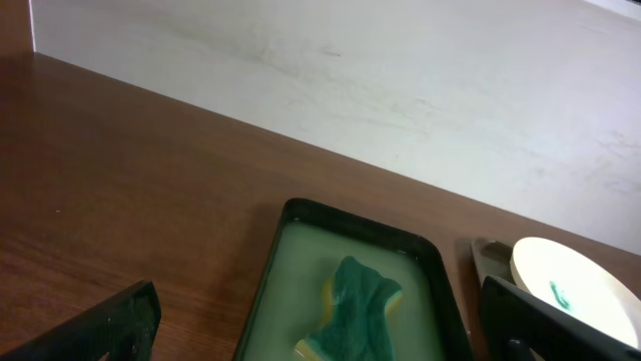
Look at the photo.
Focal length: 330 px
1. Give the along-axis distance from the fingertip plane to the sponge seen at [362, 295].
150mm
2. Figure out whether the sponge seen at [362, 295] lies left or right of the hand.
Right
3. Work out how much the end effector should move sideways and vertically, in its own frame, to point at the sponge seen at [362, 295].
Right by 37mm / down by 152mm
